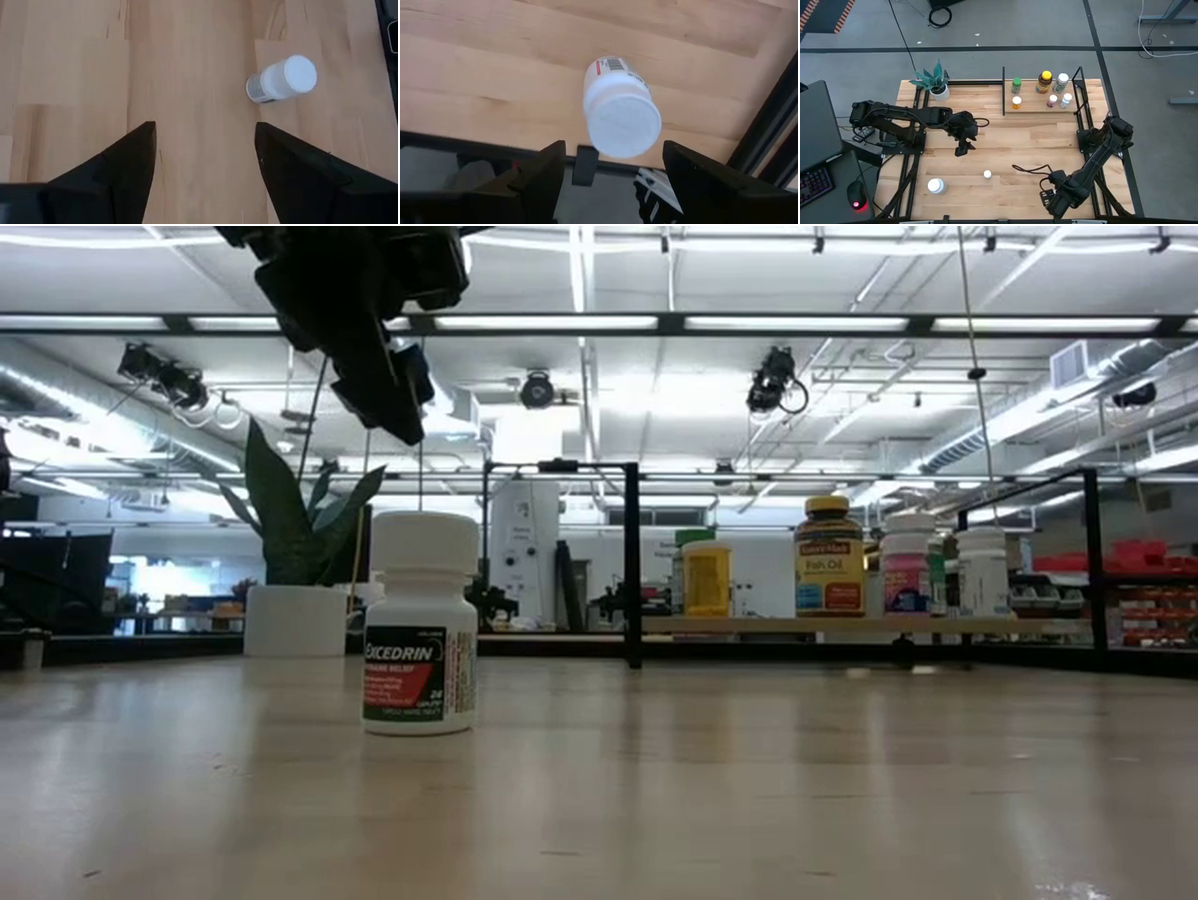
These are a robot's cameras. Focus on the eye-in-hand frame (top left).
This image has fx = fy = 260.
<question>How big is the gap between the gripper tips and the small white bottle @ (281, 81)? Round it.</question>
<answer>0.14 m</answer>
